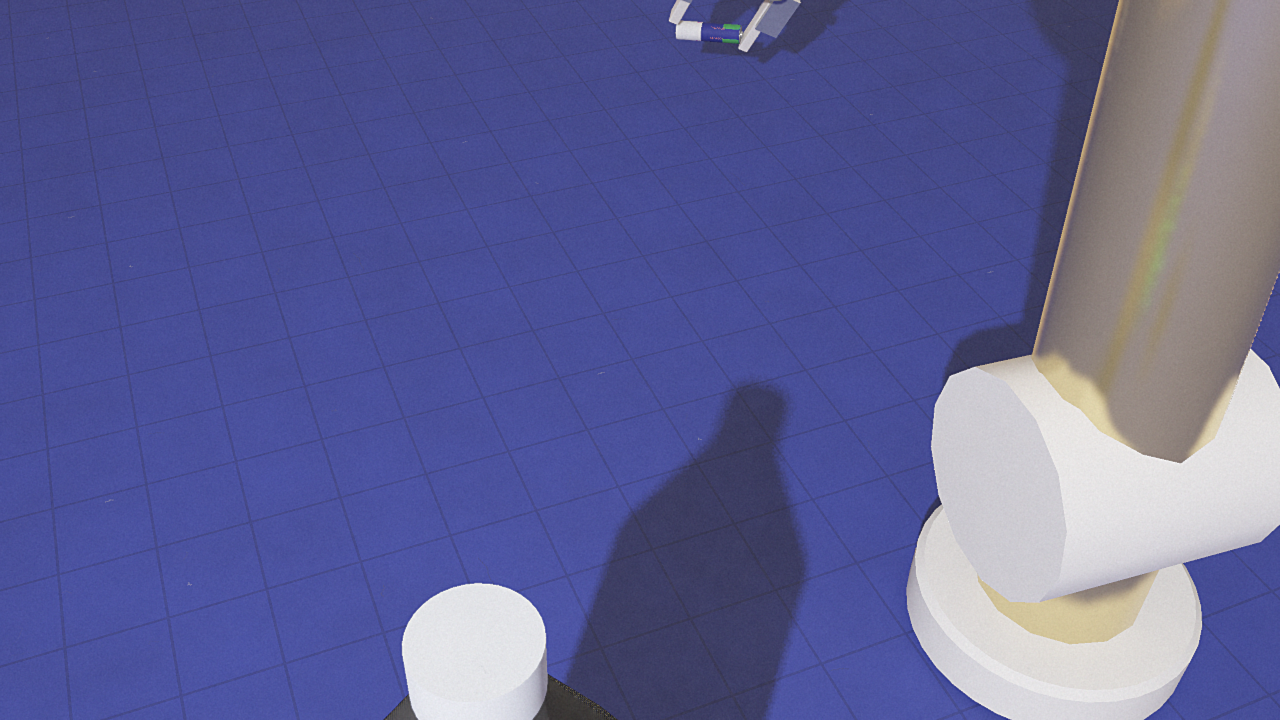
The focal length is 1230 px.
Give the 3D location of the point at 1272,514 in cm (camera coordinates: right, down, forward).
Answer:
(27.9, 6.8, 54.3)

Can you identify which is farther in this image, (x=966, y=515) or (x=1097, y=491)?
(x=966, y=515)

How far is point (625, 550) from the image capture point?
67.9cm

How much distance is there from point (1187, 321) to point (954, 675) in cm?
22.6

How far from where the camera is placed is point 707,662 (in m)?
0.625

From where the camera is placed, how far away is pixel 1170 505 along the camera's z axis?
1.703 ft

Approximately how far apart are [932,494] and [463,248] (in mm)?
376

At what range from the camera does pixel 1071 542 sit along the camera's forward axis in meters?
0.510

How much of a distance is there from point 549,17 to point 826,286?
0.458 m

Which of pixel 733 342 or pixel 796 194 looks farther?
pixel 796 194

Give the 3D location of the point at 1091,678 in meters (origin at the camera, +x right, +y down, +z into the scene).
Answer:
(0.213, 0.151, 0.583)

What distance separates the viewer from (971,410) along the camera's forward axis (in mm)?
562

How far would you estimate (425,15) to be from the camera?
3.797ft

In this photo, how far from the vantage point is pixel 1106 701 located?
1.896 feet

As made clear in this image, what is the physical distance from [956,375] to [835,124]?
501 millimetres

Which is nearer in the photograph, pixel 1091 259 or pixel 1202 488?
pixel 1091 259

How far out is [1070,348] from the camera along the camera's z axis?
1.674 ft
